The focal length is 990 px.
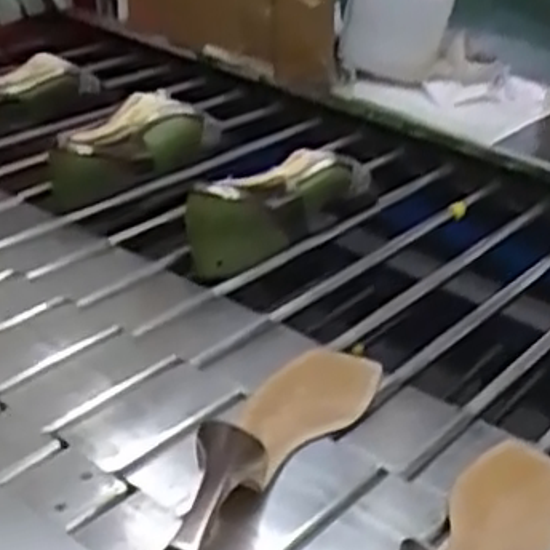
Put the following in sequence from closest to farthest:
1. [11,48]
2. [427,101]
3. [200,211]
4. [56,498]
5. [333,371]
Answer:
[56,498]
[333,371]
[200,211]
[427,101]
[11,48]

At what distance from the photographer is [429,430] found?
2.376 ft

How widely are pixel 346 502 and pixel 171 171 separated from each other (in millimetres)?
558

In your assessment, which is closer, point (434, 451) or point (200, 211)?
point (434, 451)

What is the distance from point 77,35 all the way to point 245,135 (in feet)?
1.443

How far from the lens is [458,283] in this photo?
0.975 metres

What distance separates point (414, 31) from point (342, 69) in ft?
0.345

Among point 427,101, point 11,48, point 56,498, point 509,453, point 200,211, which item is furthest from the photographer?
point 11,48

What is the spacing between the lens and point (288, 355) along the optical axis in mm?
815

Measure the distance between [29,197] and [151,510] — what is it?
0.508 m

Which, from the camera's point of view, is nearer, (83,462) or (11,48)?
(83,462)

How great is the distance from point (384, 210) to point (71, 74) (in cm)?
42.3

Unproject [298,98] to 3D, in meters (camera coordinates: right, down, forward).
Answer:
(0.032, -0.237, 1.351)

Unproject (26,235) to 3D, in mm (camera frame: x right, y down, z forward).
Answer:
(-240, -37, 979)

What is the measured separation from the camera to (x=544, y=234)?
1.053 metres

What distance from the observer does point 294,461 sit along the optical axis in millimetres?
678

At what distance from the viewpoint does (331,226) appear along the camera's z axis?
102.3cm

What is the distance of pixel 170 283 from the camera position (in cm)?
90.6

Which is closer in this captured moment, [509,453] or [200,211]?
[509,453]

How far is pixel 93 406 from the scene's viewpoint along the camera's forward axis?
28.68 inches

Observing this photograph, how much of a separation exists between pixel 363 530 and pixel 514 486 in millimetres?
117

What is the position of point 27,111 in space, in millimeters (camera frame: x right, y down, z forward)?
(-295, -195, 1221)

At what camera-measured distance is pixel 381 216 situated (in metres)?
1.106
